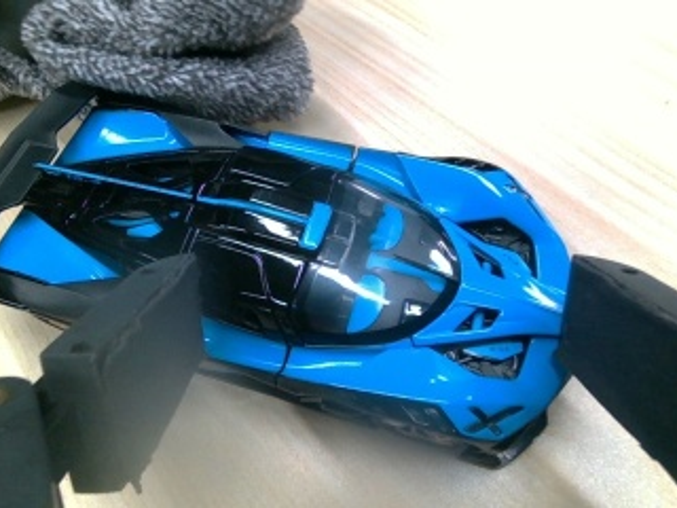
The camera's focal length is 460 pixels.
farther from camera (the spot at pixel (x=584, y=39) vs the spot at pixel (x=415, y=369)): The spot at pixel (x=584, y=39).
the spot at pixel (x=426, y=248) z distance from camera: 0.099 m.
point-to-point distance the spot at pixel (x=426, y=248)–the glossy blue-and-black toy racing car at (x=297, y=263): 0.029 m.
the spot at pixel (x=432, y=104) minus the spot at pixel (x=271, y=280) depth: 0.073 m.
spatial distance the spot at pixel (x=432, y=104) to the spot at pixel (x=415, y=369): 0.107 m.
